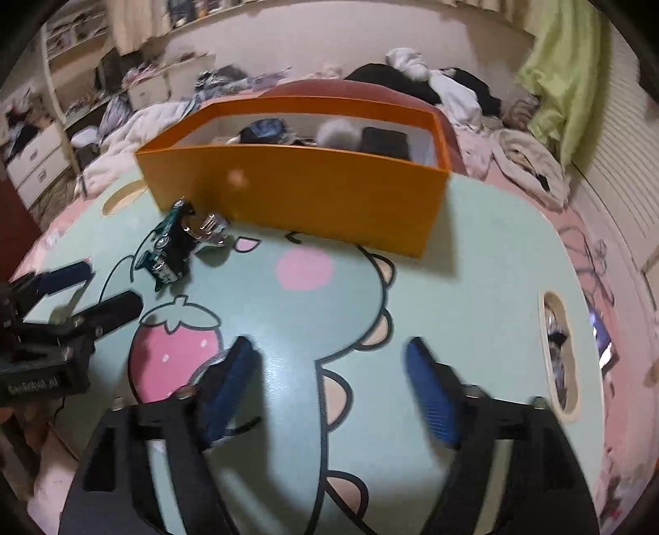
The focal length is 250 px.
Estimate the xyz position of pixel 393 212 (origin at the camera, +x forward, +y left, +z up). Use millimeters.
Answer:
(141, -38, 37)

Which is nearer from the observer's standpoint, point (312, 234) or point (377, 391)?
point (377, 391)

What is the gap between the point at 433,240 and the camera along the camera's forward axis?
0.177 m

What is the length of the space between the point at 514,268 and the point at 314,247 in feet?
0.515

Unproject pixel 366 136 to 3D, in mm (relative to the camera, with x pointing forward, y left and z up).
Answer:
(177, -30, 111)

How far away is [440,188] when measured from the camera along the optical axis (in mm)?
118

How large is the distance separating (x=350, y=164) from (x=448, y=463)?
0.159 meters

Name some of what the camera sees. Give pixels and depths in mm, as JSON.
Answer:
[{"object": "dark red pillow", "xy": [350, 89], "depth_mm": 271}]

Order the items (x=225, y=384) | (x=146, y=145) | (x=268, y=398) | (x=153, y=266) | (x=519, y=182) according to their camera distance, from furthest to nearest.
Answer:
(x=519, y=182) → (x=146, y=145) → (x=153, y=266) → (x=268, y=398) → (x=225, y=384)

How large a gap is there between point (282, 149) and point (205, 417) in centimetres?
12.9

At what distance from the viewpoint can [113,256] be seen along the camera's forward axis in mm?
169

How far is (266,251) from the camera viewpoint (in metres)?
0.169

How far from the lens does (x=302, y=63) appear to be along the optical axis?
3.439 feet

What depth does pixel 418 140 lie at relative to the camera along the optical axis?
0.680 ft

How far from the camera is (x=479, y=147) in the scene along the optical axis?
0.614 metres

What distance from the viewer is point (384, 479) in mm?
85

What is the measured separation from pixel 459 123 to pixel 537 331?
0.885 meters

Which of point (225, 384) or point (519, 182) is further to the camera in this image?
point (519, 182)
